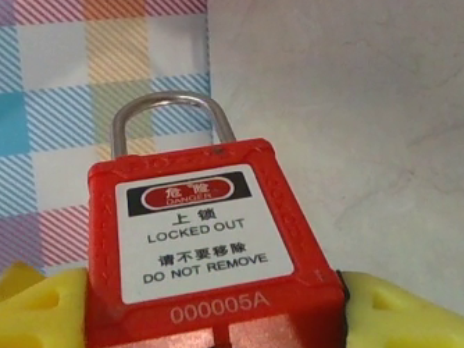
Image vertical correction to aim the jaws at the red padlock:
up
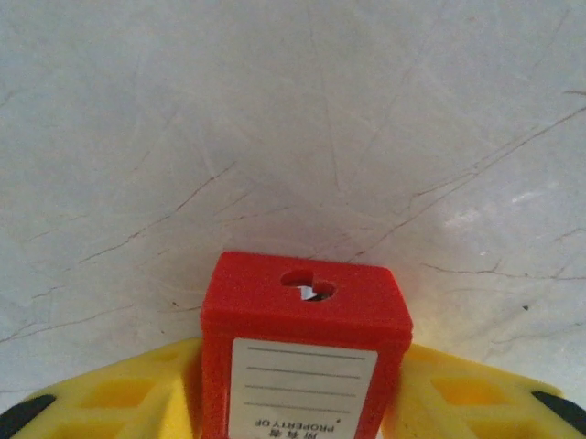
Image vertical correction to aim the jaws at the keyhole:
up
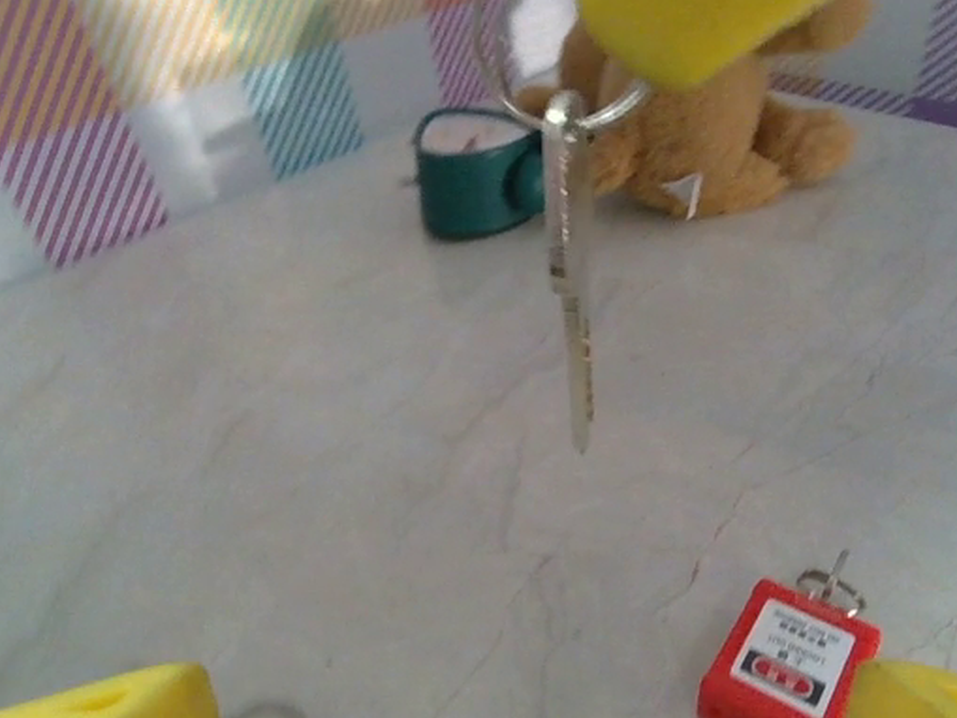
Image vertical correction to aim the jaws at the thin metal key @ (564,141):
up
